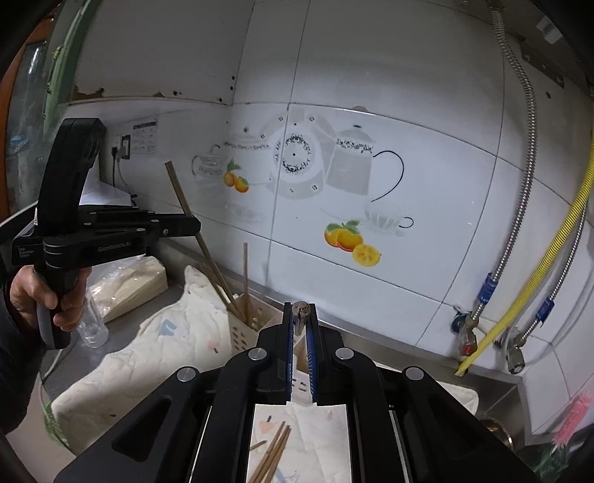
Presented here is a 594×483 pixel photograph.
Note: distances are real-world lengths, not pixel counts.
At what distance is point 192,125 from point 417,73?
0.449 meters

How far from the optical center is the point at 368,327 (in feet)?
1.326

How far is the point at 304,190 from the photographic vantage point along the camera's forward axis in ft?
1.190

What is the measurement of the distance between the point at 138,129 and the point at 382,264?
30.04 inches

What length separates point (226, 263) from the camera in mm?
513

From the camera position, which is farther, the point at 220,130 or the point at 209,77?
the point at 220,130

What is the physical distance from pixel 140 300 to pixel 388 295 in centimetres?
58.2

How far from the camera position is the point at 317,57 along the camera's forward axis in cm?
26.2

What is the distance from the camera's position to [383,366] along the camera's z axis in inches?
15.05

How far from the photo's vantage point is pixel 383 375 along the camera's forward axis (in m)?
0.070

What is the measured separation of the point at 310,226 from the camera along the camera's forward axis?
383 mm

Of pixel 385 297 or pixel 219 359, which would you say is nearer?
pixel 385 297

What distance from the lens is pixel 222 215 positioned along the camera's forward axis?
18.31 inches

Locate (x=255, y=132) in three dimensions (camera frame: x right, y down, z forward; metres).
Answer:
(-0.072, -0.212, 0.359)

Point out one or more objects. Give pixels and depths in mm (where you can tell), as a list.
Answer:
- cloth (156, 357): 372 mm
- holder (256, 327)

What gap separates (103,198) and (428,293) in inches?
30.73

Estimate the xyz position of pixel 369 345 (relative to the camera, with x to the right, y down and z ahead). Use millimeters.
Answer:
(135, 174, 387)

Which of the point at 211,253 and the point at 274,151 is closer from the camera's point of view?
the point at 274,151
